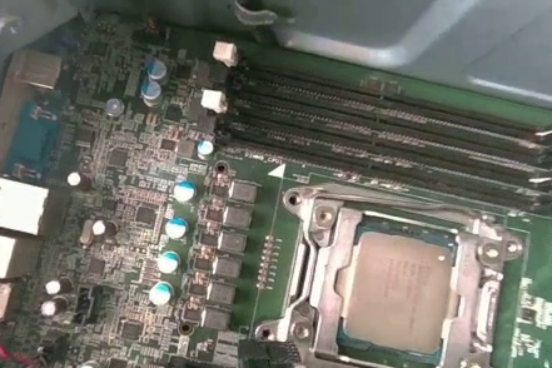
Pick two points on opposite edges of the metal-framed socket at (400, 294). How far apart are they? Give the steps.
True size ~ 8.6 cm
Edges: (291, 271), (496, 315)
Size in pixels = sqrt((496 - 291)**2 + (315 - 271)**2) = 210 px
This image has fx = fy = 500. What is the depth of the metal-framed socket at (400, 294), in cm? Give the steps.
Depth = focal length * true size / size in pixels = 500 * 8.6 / 210 = 20.5 cm
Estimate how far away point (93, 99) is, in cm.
21.4
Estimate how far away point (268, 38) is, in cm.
21.9
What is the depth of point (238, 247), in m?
0.201
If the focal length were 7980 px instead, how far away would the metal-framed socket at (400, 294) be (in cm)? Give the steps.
Depth = focal length * true size / size in pixels = 7980 * 8.6 / 210 = 326.8 cm
